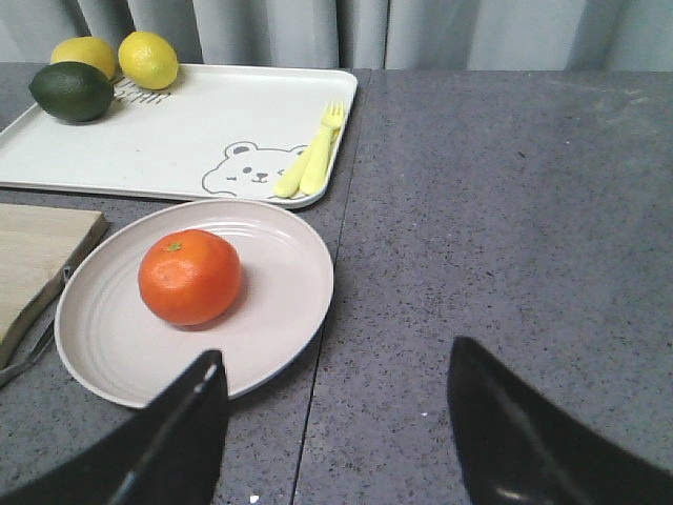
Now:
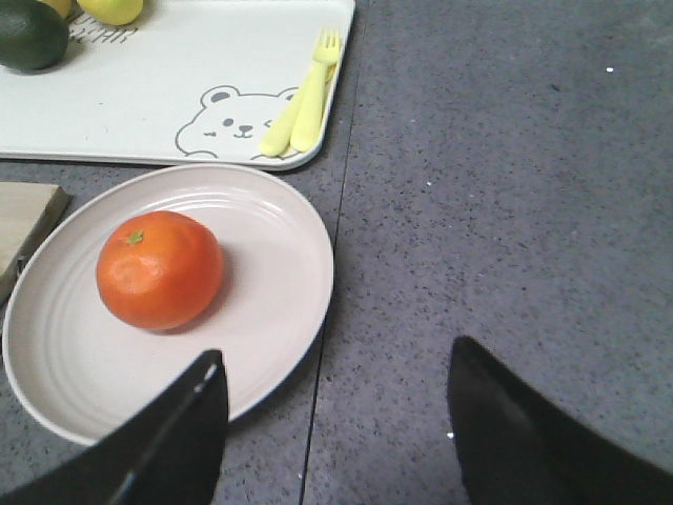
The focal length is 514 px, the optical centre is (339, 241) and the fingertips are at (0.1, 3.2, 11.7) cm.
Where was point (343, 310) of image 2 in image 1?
[339, 318]
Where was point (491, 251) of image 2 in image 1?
[464, 278]
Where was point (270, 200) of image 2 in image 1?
[282, 229]
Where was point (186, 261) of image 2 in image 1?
[215, 267]
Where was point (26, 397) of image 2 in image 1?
[74, 369]
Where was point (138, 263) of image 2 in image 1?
[177, 265]
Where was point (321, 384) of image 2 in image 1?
[319, 373]
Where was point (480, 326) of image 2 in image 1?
[452, 333]
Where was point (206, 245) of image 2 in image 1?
[231, 257]
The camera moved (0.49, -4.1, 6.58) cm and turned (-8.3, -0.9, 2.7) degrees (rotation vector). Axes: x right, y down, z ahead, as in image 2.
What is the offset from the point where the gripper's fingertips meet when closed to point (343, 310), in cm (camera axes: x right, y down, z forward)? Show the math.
Match in image 1: (339, 318)
Lens distortion: small
With the camera's turn undone = (339, 318) rotated by (8.3, 0.9, -2.7) degrees = (349, 243)
Shift in y = 243 − 310 = -67 px
Pixels from centre = 243 − 241 = 2 px
Depth = (focal length × move down − pixels from centre × move ahead) ÷ shift = (514 × (-4.1) − 2 × 6.58) ÷ (-67) = (-2107.4 − 13.16) ÷ (-67) = -2120.56 ÷ (-67) = 31.7 cm
Right of the camera = (x − centre x) × depth ÷ focal length = (343 − 339) × 31.7 ÷ 514 = 0.2 cm
Down from the camera = (y − centre y) × depth ÷ focal length = (310 − 241) × 31.7 ÷ 514 = 4.3 cm
Offset = (right, down, depth) − fingertips = (0.2, 4.3, 31.7) − (0.1, 3.2, 11.7) = (0.1, 1.1, 20.0) cm
Would closing now pinch that exact spot? no
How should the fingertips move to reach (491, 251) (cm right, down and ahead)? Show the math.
Match in image 1: (464, 278)
Lens distortion: small
With the camera's turn undone = (464, 278) rotated by (8.3, 0.9, -2.7) degrees = (473, 197)
Shift in y = 197 − 251 = -54 px
Pixels from centre = 197 − 241 = -44 px
Depth = (focal length × move down − pixels from centre × move ahead) ÷ shift = (514 × (-4.1) − (-44) × 6.58) ÷ (-54) = (-2107.4 − (-289.52)) ÷ (-54) = -1817.88 ÷ (-54) = 33.7 cm
Right of the camera = (x − centre x) × depth ÷ focal length = (491 − 339) × 33.7 ÷ 514 = 10.0 cm
Down from the camera = (y − centre y) × depth ÷ focal length = (251 − 241) × 33.7 ÷ 514 = 0.7 cm
Offset = (right, down, depth) − fingertips = (10.0, 0.7, 33.7) − (0.1, 3.2, 11.7) = (9.9, -2.5, 22.0) cm
Would closing now pinch that exact spot? no
